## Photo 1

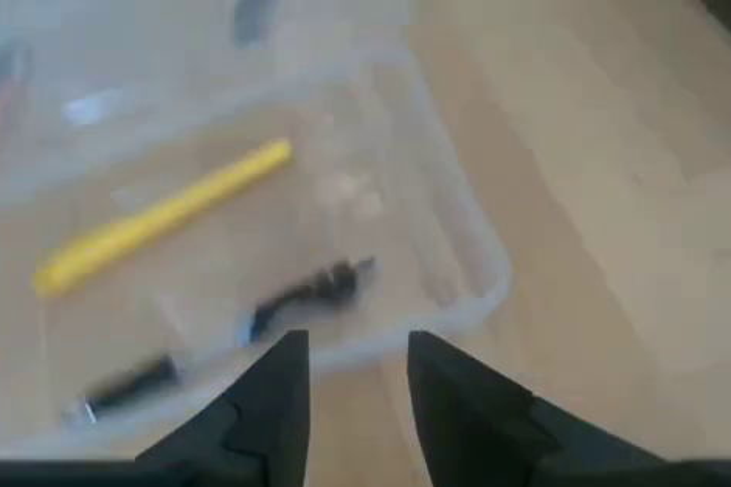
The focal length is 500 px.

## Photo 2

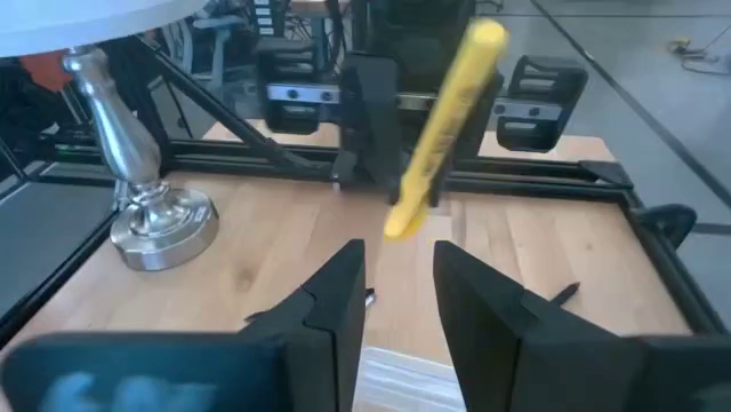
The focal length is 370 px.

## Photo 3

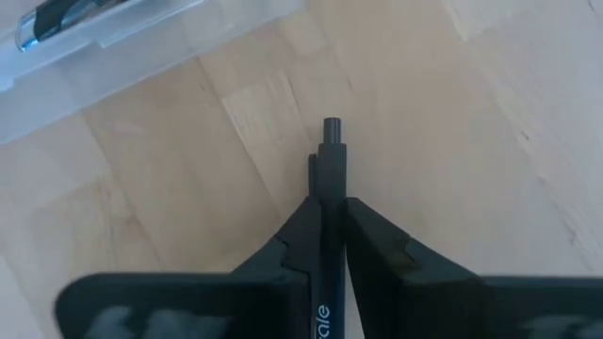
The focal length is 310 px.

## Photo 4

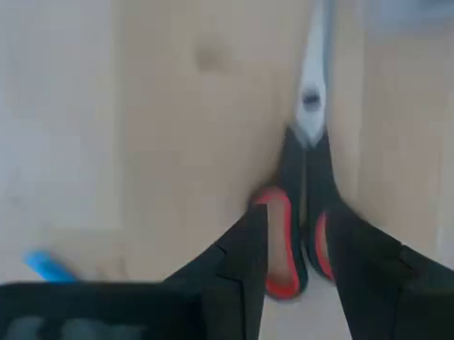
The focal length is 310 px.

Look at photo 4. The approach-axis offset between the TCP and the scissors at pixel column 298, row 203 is 6 cm.
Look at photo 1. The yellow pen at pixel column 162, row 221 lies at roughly 24 cm from the camera.
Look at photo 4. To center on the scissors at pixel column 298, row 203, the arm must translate right.
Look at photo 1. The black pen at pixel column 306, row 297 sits 11 cm from the gripper's fingertips.
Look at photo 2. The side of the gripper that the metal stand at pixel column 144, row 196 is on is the left.
